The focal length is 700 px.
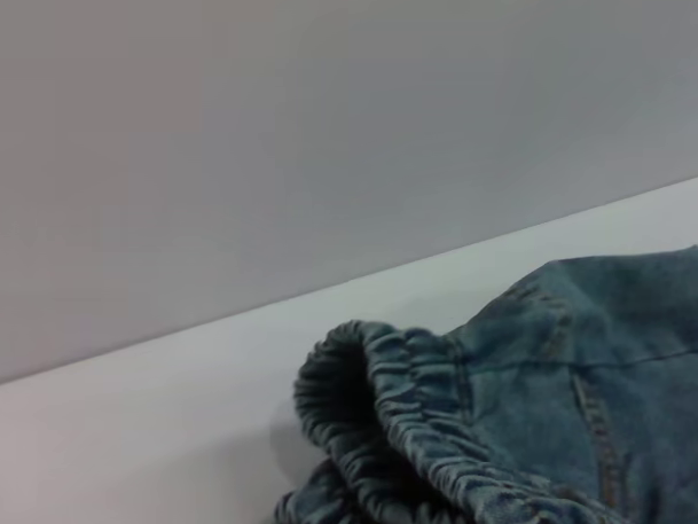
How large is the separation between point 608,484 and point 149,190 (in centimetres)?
22.0

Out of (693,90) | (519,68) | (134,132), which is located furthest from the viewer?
(693,90)

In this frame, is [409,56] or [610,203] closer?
[409,56]

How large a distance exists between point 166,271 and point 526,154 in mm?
207

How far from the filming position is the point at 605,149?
1.393 feet

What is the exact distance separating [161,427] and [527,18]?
0.249 m

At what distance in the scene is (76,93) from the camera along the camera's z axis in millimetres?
257

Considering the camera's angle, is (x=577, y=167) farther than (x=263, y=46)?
Yes

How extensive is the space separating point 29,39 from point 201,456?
0.165m

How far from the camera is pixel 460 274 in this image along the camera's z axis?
385 millimetres

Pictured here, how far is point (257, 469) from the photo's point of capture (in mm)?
275

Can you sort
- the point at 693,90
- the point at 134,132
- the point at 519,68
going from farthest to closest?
the point at 693,90 → the point at 519,68 → the point at 134,132

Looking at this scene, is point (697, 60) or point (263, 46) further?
point (697, 60)

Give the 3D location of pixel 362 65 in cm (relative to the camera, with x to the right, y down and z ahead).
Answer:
(0.6, -8.6, 30.7)

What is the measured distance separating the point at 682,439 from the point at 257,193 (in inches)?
8.32

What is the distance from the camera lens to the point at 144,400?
0.976 ft

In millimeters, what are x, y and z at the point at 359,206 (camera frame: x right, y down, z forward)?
(5, -28, 356)

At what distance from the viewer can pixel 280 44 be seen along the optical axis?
0.282 meters

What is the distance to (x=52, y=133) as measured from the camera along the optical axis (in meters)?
0.262

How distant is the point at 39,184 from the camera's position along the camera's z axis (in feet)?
0.890

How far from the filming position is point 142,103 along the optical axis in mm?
270

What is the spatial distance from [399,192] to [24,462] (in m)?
0.211

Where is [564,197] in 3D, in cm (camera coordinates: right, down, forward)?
(13.2, -3.9, 43.3)
